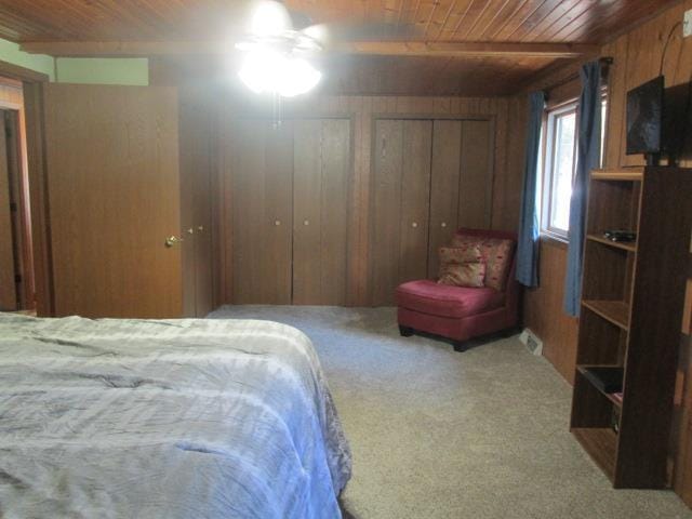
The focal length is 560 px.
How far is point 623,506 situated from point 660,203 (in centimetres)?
125

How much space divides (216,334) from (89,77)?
2.61m

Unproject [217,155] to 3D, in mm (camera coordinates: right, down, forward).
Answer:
(-1246, -1015, 5398)

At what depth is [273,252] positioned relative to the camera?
5605mm

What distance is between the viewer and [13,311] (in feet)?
16.4

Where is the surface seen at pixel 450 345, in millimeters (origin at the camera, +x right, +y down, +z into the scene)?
(822, 677, 4371)

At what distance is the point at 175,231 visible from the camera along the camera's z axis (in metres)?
3.65

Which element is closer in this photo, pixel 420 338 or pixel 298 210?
pixel 420 338

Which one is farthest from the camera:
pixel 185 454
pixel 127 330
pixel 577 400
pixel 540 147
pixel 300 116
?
pixel 300 116

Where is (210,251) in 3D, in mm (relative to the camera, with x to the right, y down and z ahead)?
(-1265, -76, 5172)

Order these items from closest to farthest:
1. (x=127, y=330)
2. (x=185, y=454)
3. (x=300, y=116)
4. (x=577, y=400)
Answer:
(x=185, y=454) < (x=127, y=330) < (x=577, y=400) < (x=300, y=116)

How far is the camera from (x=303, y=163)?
5.48m

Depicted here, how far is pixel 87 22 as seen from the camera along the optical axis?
2955mm

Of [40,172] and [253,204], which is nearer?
[40,172]

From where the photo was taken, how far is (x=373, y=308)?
5.57 metres

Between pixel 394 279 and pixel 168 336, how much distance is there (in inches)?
144

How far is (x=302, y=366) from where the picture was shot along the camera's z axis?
6.59 feet

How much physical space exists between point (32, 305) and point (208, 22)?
3585 millimetres

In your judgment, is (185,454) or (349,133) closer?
(185,454)

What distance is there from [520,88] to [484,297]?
1.89m

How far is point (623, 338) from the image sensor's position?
9.50ft

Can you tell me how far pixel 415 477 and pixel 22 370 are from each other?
165 cm

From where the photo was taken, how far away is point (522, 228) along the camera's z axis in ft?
14.4
